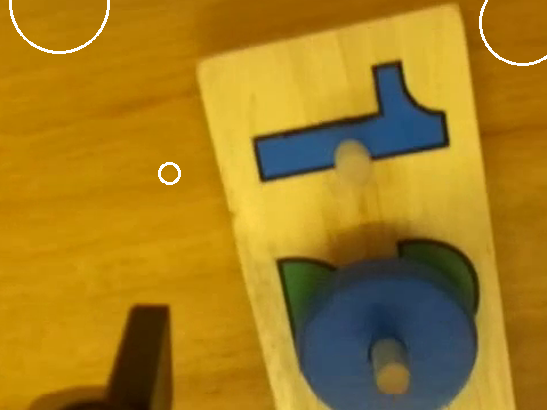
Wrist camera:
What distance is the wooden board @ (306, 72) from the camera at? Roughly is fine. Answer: Approximately 7 inches
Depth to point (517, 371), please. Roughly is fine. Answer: Approximately 8 inches
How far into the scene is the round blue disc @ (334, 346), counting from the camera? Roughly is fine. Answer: Approximately 7 inches
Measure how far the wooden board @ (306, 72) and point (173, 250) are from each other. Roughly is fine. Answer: Approximately 2 inches
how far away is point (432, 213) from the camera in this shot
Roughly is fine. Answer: Approximately 7 inches
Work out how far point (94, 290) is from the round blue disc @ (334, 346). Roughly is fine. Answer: Approximately 2 inches
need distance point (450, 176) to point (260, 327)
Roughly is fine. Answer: Approximately 2 inches
